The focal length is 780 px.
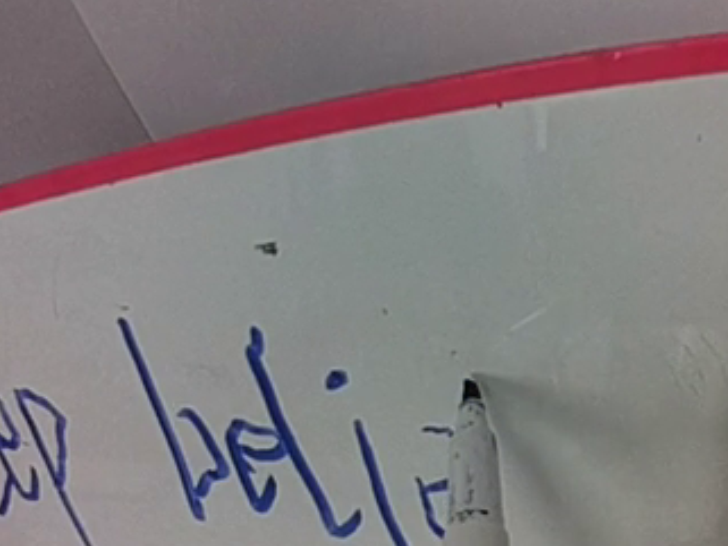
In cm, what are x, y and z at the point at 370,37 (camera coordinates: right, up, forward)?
(0.3, 19.2, 62.0)

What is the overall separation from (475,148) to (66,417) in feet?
0.476

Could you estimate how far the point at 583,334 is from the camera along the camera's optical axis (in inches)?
6.07

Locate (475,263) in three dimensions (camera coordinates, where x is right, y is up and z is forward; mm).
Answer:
(22, 2, 157)

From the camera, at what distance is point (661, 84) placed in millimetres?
130

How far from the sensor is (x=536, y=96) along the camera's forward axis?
0.458 feet

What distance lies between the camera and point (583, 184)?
0.143 metres

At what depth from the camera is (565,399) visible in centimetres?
16.1

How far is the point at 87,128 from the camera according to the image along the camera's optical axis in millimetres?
805

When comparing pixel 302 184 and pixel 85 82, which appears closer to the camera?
pixel 302 184

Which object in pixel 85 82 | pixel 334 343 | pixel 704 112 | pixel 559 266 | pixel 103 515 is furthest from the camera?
pixel 85 82

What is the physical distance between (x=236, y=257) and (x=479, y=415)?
0.219 feet

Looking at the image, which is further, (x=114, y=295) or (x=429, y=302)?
(x=114, y=295)

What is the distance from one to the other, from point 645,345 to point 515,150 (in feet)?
0.156

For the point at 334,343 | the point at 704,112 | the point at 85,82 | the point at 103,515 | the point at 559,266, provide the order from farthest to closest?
1. the point at 85,82
2. the point at 103,515
3. the point at 334,343
4. the point at 559,266
5. the point at 704,112

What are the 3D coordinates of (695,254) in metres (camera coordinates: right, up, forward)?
(0.063, 0.004, 0.140)

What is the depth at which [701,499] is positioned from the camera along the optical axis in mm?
158

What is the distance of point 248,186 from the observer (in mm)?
169

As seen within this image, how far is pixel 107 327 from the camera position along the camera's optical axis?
0.655ft

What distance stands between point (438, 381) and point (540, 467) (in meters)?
0.031

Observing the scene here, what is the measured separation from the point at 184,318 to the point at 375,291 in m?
0.052
